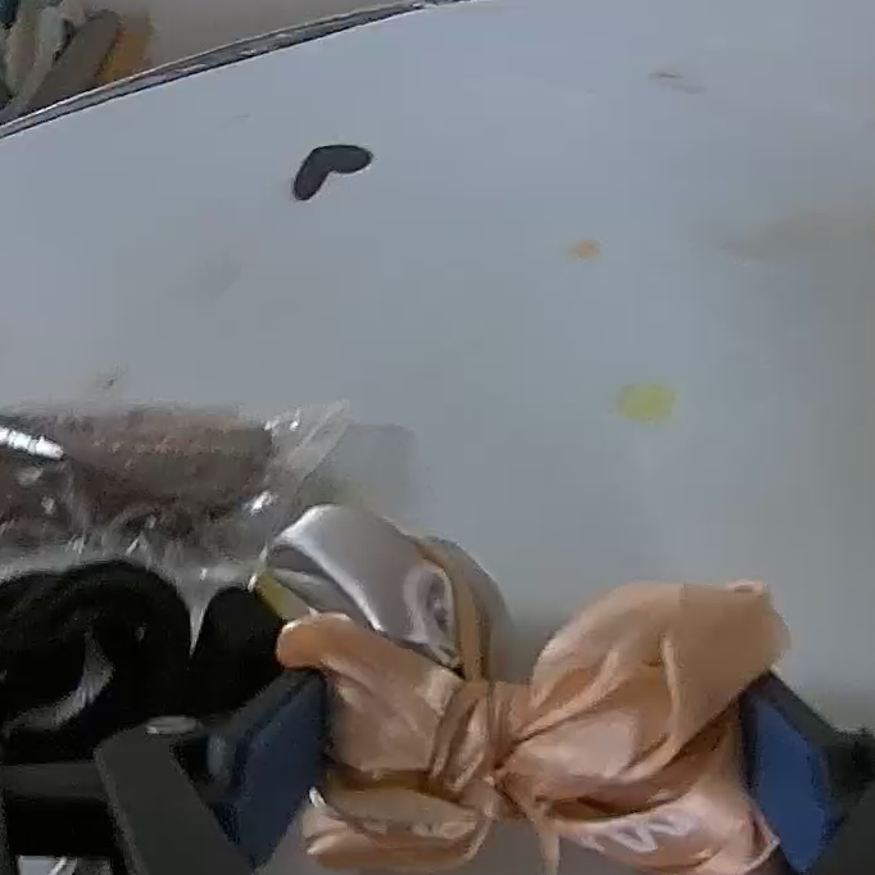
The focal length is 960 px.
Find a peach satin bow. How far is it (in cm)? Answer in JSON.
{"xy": [615, 751], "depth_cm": 12.5}
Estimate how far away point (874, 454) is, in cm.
20.7
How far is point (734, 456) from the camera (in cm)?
21.2
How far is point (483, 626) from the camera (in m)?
0.155
